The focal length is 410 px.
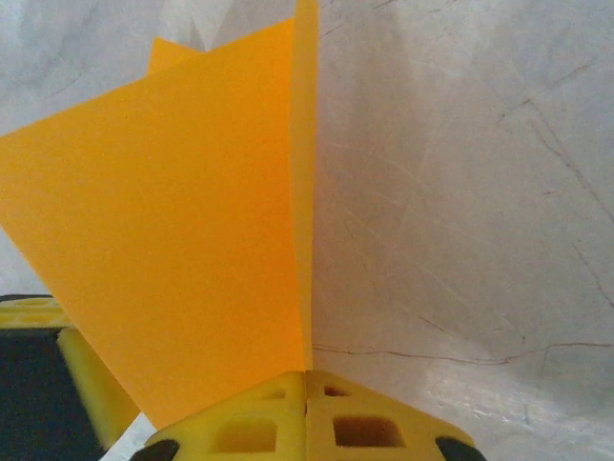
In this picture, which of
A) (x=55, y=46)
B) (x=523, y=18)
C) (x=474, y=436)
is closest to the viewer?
(x=523, y=18)

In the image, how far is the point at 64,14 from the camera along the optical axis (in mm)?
176

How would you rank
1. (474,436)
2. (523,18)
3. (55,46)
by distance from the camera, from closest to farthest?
(523,18) → (474,436) → (55,46)

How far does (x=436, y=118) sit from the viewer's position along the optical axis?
3.82 inches

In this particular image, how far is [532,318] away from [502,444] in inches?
1.38

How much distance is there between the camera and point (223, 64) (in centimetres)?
9.3

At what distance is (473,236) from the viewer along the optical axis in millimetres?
97

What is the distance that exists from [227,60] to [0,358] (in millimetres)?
93

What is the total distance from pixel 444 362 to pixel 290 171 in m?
0.063

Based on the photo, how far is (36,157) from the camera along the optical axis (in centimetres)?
9.4

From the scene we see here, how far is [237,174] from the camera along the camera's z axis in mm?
98

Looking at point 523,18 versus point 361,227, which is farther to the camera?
point 361,227

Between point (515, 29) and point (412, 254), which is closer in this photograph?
point (515, 29)

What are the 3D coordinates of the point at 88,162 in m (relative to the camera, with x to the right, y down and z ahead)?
(-0.051, -0.016, 0.095)

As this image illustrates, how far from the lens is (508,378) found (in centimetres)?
9.8

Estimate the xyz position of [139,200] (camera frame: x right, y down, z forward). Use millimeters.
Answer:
(-40, -7, 98)

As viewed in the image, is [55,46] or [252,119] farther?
[55,46]

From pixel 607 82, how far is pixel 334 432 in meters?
0.081

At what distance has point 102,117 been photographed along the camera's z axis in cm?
9.4

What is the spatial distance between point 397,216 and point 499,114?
0.033 meters

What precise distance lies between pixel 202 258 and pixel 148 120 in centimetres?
3.5

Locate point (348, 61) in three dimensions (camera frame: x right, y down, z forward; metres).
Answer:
(0.011, -0.043, 0.107)

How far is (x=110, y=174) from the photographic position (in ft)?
0.316
